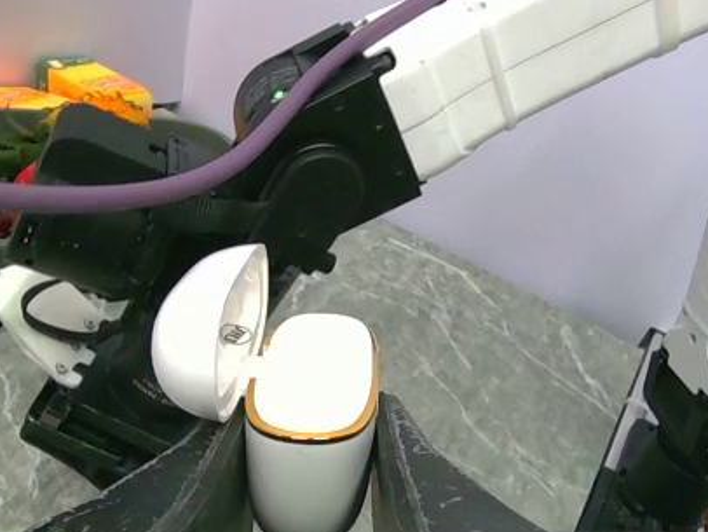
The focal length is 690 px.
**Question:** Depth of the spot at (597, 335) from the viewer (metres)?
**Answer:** About 0.744 m from the camera.

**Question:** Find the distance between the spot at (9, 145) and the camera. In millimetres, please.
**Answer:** 645 mm from the camera.

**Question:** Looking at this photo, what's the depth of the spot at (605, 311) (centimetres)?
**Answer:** Maybe 80.0 cm.

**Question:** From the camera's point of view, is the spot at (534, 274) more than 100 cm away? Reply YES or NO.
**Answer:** NO

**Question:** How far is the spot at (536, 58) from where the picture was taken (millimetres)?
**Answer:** Estimated at 272 mm.

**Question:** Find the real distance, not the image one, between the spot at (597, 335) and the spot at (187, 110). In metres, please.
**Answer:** About 0.652 m, straight-line.

